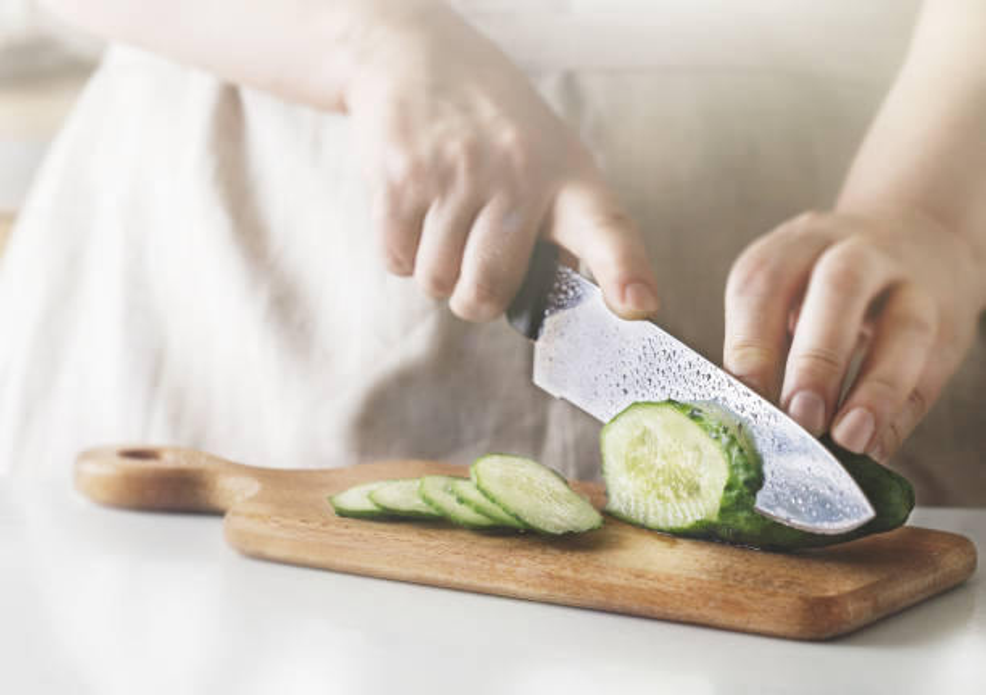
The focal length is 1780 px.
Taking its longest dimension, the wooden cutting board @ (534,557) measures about 35 centimetres.
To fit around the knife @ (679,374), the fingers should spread 5 centimetres.
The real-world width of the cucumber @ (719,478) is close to 5 centimetres.
